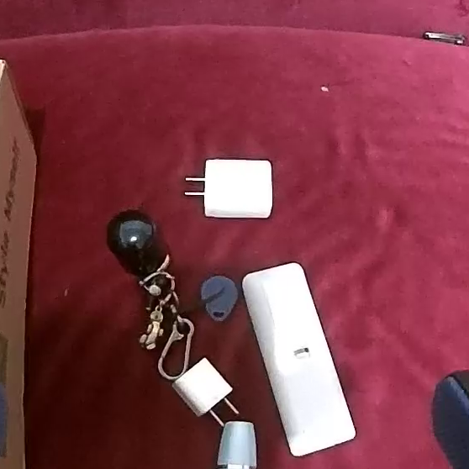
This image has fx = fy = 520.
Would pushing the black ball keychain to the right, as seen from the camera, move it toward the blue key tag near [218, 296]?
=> Yes.
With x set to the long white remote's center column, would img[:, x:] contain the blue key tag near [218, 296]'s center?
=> No.
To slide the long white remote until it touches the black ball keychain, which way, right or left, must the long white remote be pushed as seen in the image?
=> Left.
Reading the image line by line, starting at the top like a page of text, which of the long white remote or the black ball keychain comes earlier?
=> The black ball keychain.
